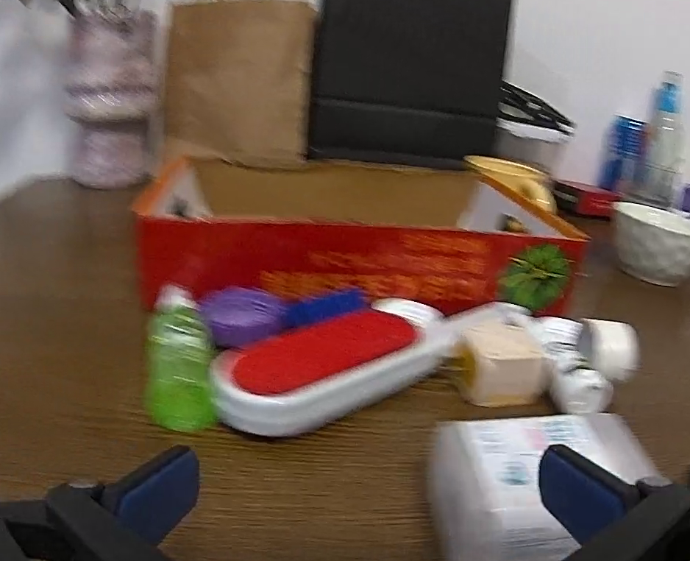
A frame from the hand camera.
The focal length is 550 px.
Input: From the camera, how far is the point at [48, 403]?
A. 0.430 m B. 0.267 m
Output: B.
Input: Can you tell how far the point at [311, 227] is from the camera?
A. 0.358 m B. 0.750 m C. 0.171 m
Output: A.
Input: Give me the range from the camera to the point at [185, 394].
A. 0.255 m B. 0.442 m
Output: A.
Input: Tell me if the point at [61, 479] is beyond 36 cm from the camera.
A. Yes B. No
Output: B.
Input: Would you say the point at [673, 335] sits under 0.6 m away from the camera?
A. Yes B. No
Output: A.
